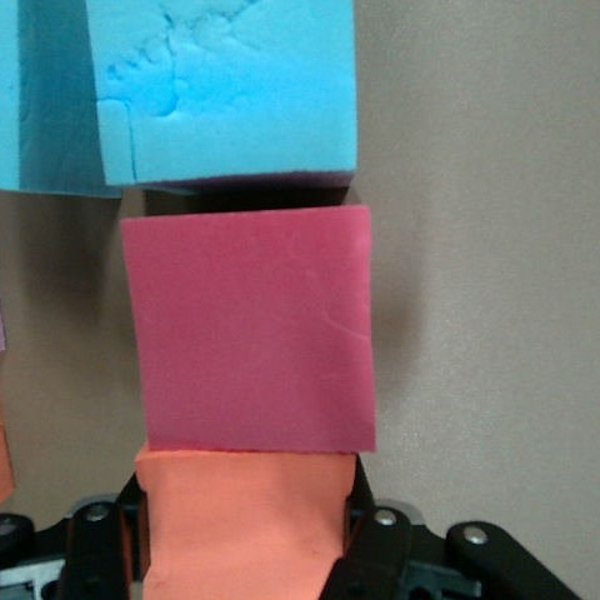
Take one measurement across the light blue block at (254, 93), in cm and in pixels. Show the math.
Actual size ≈ 5.6 cm
Endpoints: (98, 93), (355, 93)
Size in pixels = 355 - 98 = 257 px
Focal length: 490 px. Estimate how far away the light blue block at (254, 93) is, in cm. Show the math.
Depth = focal length * actual size / size in pixels = 490 * 5.6 / 257 = 10.7 cm
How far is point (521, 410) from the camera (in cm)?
16.9
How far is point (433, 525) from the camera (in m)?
0.18
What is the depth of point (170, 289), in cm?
11.7
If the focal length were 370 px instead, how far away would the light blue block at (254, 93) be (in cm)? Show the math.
Depth = focal length * actual size / size in pixels = 370 * 5.6 / 257 = 8.1 cm
